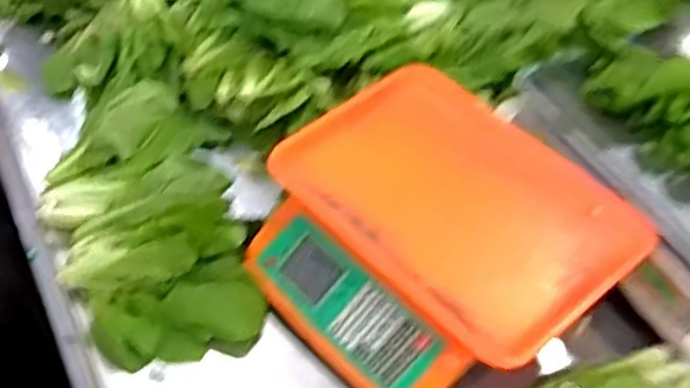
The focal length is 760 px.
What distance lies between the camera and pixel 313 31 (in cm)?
94.7

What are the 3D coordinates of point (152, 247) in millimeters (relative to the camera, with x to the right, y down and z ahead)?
(-193, 54, 738)

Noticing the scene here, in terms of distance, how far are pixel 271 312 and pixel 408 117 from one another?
0.831 feet

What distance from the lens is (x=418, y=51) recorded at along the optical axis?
3.111 ft

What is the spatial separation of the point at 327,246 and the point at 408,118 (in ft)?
0.563

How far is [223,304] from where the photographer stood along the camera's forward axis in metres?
0.769

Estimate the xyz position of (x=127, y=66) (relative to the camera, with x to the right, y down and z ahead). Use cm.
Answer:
(-27.2, -16.0, 92.0)

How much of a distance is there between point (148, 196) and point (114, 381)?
0.632ft

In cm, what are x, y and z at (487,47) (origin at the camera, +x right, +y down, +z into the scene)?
(16.5, -18.3, 105.3)

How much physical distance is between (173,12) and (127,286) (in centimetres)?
39.0

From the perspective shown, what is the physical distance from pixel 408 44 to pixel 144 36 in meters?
0.314

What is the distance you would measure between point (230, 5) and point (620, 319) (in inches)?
22.00

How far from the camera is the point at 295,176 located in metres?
0.790

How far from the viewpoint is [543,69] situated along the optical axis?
0.975 metres

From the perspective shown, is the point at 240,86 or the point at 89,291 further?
the point at 240,86

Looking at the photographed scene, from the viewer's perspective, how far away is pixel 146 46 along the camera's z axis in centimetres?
91.8

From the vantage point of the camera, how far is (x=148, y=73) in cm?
91.0

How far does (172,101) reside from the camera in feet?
2.941

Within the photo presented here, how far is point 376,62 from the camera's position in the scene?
947 millimetres
